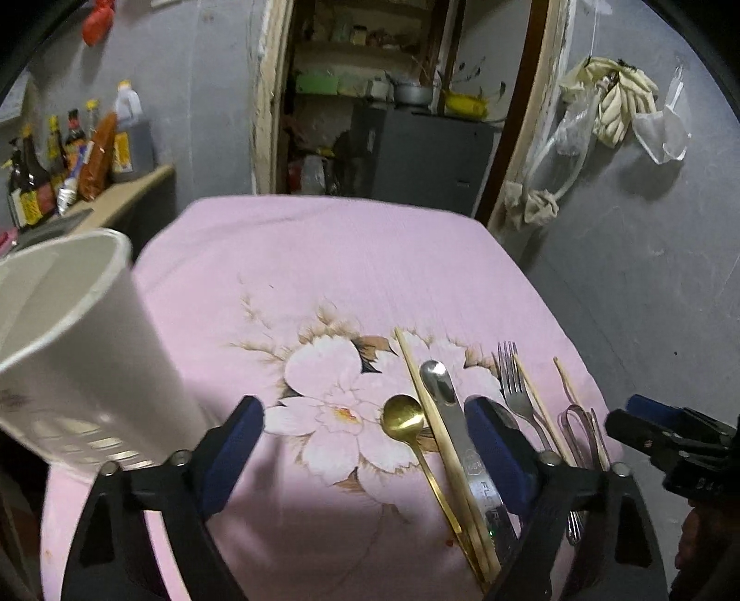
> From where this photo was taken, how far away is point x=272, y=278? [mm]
238 mm.
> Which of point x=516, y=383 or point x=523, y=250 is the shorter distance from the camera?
Point x=516, y=383.
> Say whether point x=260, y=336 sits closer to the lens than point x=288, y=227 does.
Yes.
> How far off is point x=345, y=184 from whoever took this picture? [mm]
1402 mm.
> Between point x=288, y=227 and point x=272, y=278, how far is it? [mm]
85 mm.
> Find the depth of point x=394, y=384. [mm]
187 mm.
